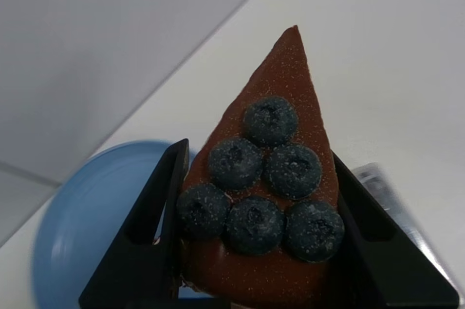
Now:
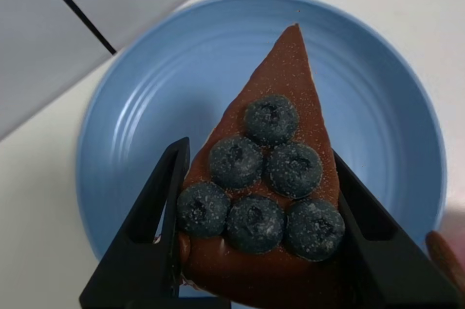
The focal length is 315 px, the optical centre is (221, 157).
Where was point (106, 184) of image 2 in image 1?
[54, 278]
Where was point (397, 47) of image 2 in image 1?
hidden
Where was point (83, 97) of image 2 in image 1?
[41, 219]
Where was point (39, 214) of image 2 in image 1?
[15, 306]
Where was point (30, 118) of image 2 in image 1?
[9, 239]
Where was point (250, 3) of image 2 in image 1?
[134, 143]
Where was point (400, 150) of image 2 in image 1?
hidden
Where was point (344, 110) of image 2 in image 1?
hidden
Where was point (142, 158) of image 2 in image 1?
[78, 256]
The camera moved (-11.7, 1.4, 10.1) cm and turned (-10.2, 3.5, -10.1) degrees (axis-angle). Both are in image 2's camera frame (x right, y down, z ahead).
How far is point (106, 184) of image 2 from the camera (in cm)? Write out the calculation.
Same point in image 1: (54, 278)
Lens distortion: small
Corrected for the turn = (54, 278) rotated by (10.2, -3.5, 10.1) degrees = (23, 189)
Parallax in x = 23 - 106 = -83 px
Pixels from centre = 23 - 221 = -198 px
Depth = (focal length * move right - pixels from centre * move ahead) / parallax = (315 * (-11.7) - (-198) * 10.1) / (-83) = (-3685.5 - (-1999.8)) / (-83) = -1685.7 / (-83) = 20.3 cm
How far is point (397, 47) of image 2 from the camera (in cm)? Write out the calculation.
Same point in image 1: hidden, so can't triangulate
Estimated depth ~ 20.4 cm
